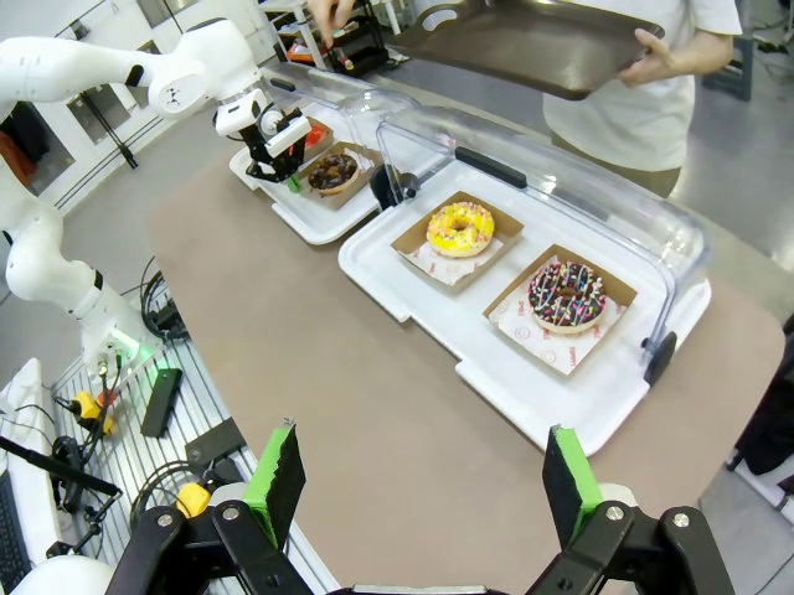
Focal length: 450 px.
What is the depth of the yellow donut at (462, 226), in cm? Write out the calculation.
Physical size ≈ 9.0 cm
Opposite edges: (428, 229), (493, 229)
Size in the image = 493 − 428 = 65 px
Distance from the camera = focal length × physical size / size in the image = 450 × 9.0 / 65 = 62.3 cm
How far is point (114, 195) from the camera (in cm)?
318.6
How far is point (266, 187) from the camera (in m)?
0.849
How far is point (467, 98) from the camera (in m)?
2.502
